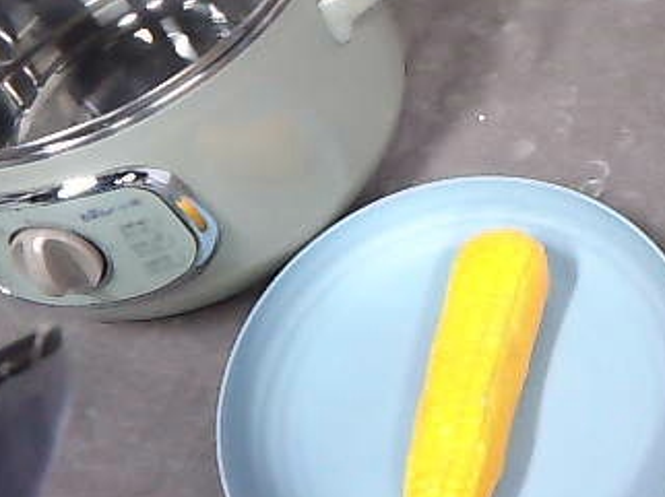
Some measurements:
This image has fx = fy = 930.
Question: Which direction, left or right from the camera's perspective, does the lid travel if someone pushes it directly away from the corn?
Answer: left

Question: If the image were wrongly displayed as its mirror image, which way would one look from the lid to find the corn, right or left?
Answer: left

